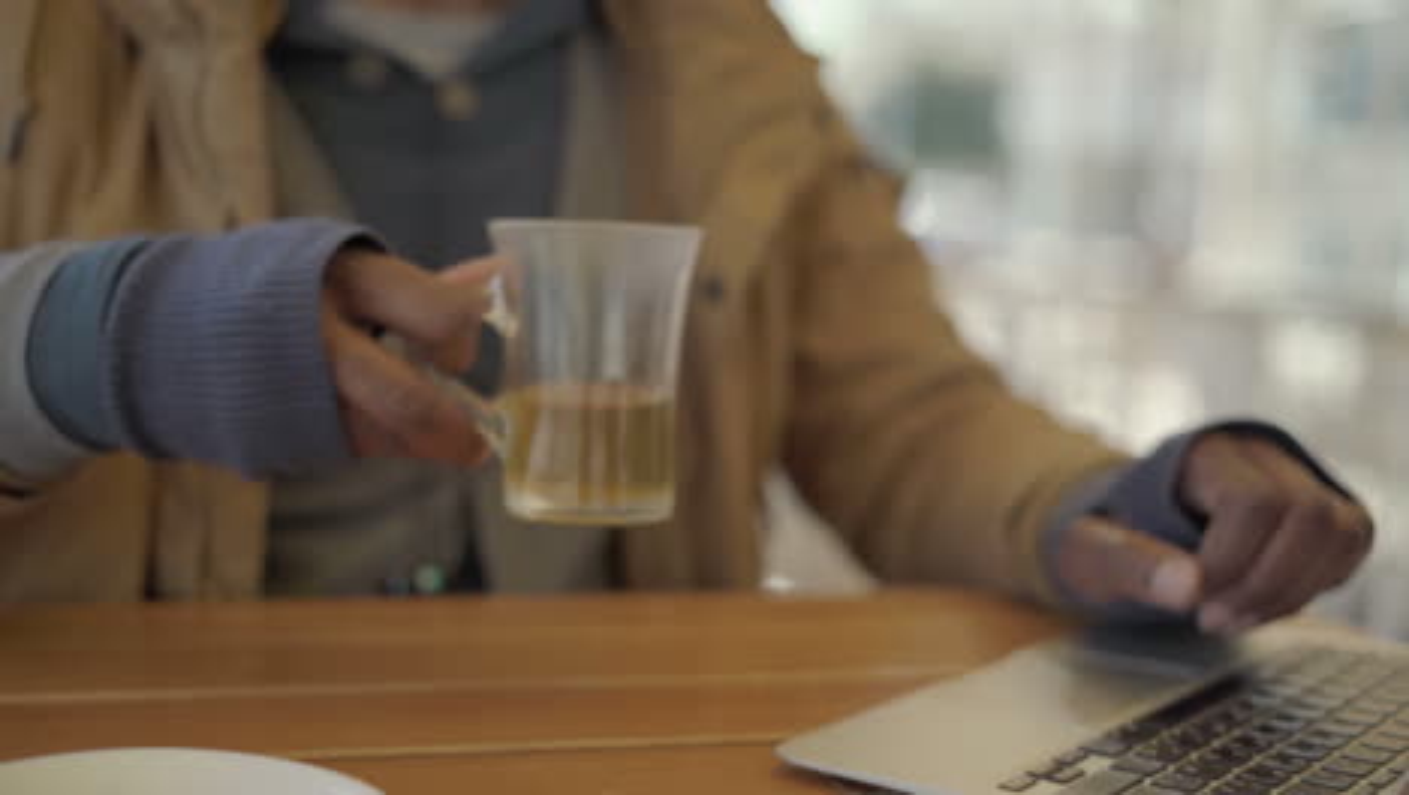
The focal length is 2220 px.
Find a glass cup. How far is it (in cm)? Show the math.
Position in the image: (588, 368)
Endpoints: (579, 522), (594, 221)
Size in pixels = √((594 - 579)² + (522 - 221)²) = 301 px
True size ≈ 11.3 cm
Distance from the camera = focal length · true size / size in pixels = 2220 · 11.3 / 301 = 83.3 cm
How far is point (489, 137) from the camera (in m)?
1.157
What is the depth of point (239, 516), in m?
1.012
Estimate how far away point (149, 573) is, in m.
0.998
